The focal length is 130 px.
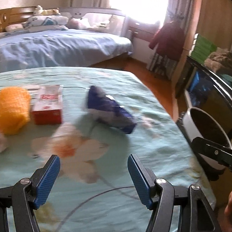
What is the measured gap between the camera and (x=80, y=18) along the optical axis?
5.520ft

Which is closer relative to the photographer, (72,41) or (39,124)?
(39,124)

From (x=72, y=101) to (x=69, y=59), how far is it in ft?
1.651

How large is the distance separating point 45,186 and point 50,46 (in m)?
0.639

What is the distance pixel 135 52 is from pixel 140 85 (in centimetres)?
243.7

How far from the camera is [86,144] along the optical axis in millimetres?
184

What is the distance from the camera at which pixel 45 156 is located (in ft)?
0.485

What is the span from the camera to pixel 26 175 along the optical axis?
11.8 cm

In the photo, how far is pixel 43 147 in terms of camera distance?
15.7cm

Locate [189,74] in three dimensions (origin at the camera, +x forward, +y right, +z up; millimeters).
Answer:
(1116, 783, 437)

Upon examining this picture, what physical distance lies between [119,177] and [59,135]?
0.360 ft

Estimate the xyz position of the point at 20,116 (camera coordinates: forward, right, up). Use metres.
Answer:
(0.143, -0.134, 0.001)

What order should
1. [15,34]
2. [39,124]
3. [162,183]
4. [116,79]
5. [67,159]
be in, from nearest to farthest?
[162,183]
[67,159]
[39,124]
[116,79]
[15,34]

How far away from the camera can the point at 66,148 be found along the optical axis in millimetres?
168

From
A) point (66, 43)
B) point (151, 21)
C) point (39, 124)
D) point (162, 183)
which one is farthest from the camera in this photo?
point (151, 21)

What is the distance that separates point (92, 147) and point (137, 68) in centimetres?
227.2

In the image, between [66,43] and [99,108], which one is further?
[66,43]

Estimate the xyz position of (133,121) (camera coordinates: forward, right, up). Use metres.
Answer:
(0.204, 0.028, -0.009)

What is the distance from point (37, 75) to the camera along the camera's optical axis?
1.001ft

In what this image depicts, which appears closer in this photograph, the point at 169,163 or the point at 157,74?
the point at 169,163

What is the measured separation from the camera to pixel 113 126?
210mm

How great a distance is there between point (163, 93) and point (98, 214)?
5.776 ft

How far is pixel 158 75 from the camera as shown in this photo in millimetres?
2312
